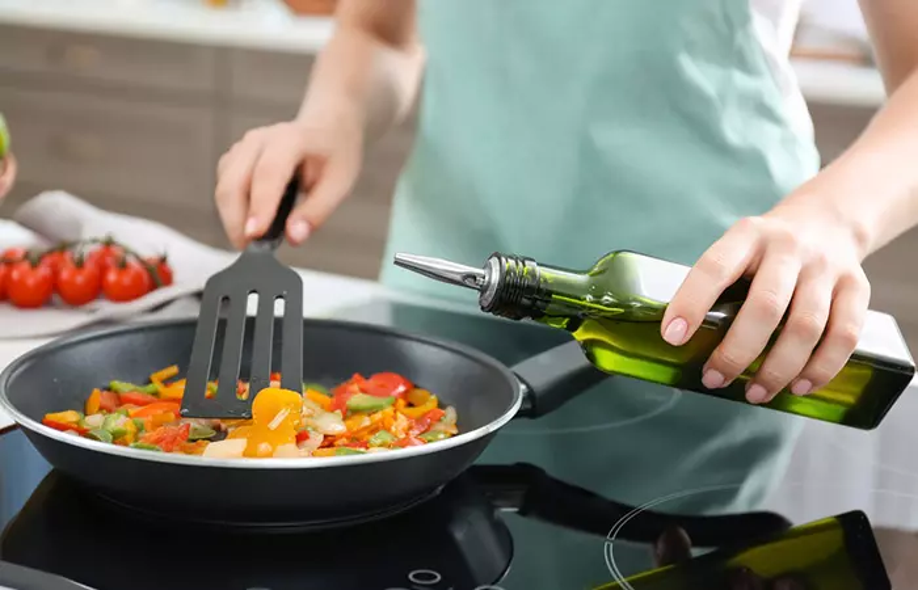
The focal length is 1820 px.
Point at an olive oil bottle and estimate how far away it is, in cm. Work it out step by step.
Pixel: (639, 341)
Endpoints: (395, 258), (902, 388)
Size in pixels = sqrt((902 - 395)**2 + (388 - 258)**2) = 523 px
Actual size ~ 27.8 cm
Depth = focal length * actual size / size in pixels = 1820 * 27.8 / 523 = 96.7 cm
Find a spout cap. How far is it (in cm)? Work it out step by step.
Pixel: (443, 270)
Endpoints: (395, 258), (487, 282)
Size in pixels = sqrt((487 - 395)**2 + (282 - 258)**2) = 95 px
Actual size ~ 4.9 cm
Depth = focal length * actual size / size in pixels = 1820 * 4.9 / 95 = 93.9 cm
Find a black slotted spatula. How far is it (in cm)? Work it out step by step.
Pixel: (262, 340)
Endpoints: (215, 416), (297, 180)
Size in pixels = sqrt((297 - 215)**2 + (416 - 180)**2) = 250 px
Actual size ~ 13.9 cm
Depth = focal length * actual size / size in pixels = 1820 * 13.9 / 250 = 101.2 cm
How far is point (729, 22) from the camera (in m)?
1.317
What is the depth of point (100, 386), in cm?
105.1
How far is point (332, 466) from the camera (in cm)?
85.1
